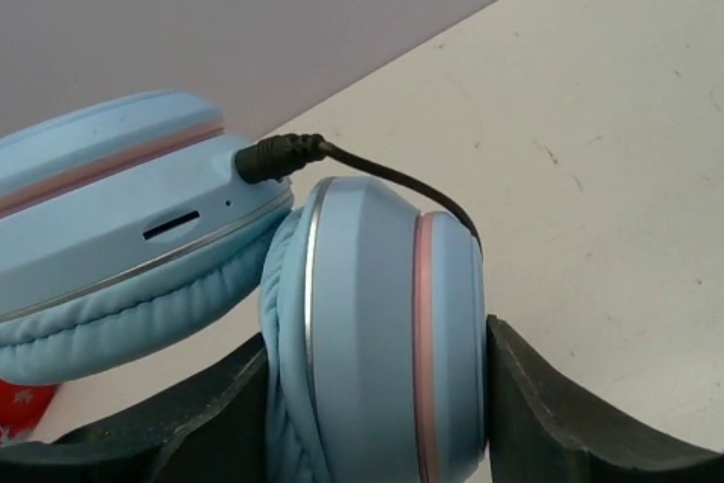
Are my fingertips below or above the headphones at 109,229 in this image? below
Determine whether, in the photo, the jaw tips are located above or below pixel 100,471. above
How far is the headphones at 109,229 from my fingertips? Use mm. ~70 millimetres
